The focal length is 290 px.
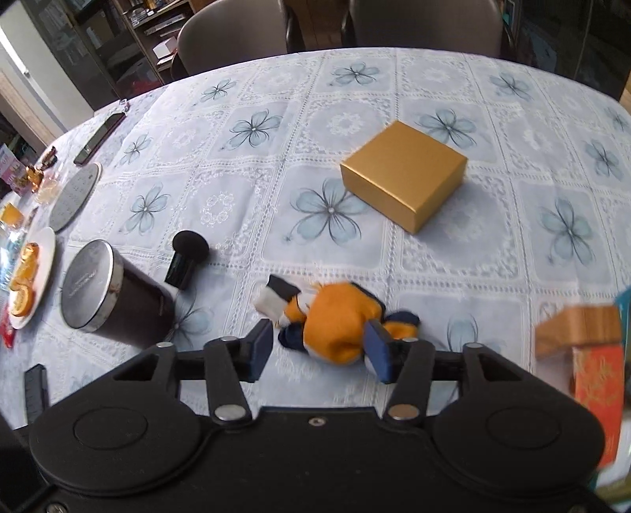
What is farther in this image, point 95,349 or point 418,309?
point 95,349

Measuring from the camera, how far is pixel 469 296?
0.221m

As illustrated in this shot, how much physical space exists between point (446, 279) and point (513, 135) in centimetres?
22.7

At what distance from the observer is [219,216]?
1.025ft

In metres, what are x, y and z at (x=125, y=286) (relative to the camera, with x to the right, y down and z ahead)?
(-0.156, 0.023, 0.201)

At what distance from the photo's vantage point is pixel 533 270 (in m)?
0.216

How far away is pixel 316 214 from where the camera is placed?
0.945 ft

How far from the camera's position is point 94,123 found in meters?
0.603

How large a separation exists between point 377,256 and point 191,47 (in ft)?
3.843

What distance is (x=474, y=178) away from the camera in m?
0.271

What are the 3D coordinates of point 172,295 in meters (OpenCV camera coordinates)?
(-0.151, 0.040, 0.279)

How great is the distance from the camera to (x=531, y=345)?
19.0 cm

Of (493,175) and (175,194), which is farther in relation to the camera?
(175,194)

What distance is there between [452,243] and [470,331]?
0.081m

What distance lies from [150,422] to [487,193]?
313mm

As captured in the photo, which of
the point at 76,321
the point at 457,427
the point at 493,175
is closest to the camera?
the point at 457,427

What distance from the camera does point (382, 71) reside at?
15.37 inches

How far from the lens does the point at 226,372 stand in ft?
0.243

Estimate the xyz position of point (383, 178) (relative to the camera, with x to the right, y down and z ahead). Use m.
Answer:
(0.056, -0.068, 0.246)

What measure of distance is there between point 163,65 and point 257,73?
1636mm

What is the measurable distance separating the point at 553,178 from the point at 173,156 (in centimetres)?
51.5

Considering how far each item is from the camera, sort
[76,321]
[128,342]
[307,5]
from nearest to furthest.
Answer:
[76,321], [128,342], [307,5]

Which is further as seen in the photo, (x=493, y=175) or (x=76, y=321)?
(x=493, y=175)
